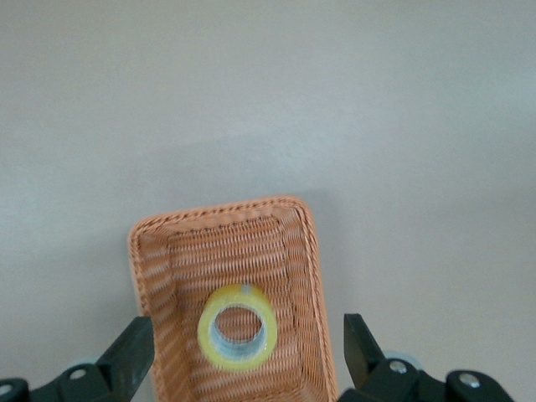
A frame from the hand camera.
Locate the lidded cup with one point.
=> I don't see a lidded cup.
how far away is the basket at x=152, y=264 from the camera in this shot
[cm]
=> I'd estimate 43.8 centimeters.
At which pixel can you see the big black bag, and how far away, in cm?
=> I can't spot any big black bag.
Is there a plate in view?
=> no
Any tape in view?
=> yes
